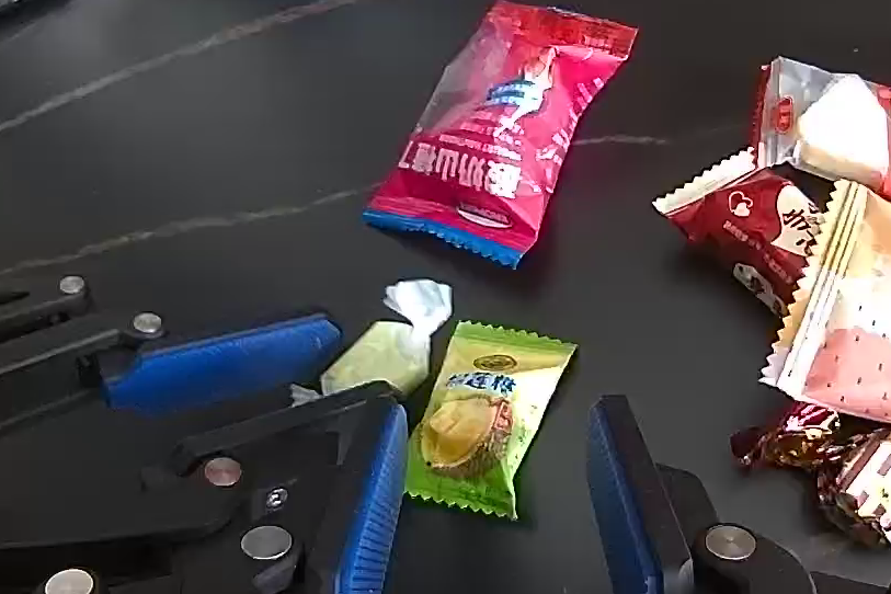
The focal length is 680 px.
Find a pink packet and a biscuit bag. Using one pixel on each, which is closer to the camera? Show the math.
Pink packet: pixel (476, 173), depth ≈ 16.9 cm
Biscuit bag: pixel (500, 376), depth ≈ 14.8 cm
Depths: 14.8 < 16.9
Answer: biscuit bag
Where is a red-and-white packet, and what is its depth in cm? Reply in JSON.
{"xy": [883, 138], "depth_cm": 15.2}
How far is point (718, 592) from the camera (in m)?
0.071
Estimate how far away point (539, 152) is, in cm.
17.3
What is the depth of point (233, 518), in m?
0.104
